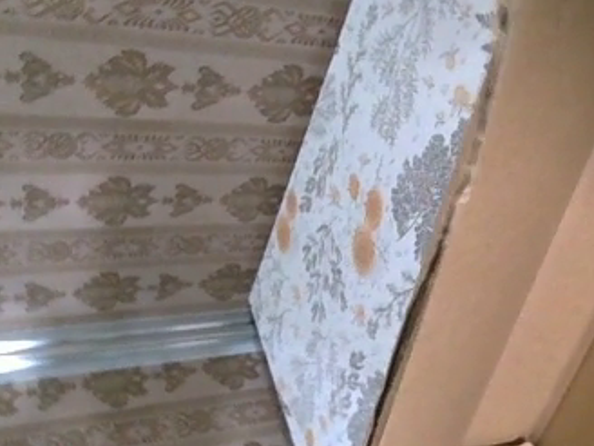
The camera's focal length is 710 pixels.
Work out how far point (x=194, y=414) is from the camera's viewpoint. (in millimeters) 843 mm from the camera.
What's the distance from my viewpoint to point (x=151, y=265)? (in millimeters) About 805 mm.
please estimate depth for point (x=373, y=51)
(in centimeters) Somewhere near 55.7 cm.
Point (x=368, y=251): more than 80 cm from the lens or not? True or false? false
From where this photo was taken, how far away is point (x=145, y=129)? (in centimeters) Approximately 66.3 cm.
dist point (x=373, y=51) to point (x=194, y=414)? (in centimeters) About 49.1 cm apart.
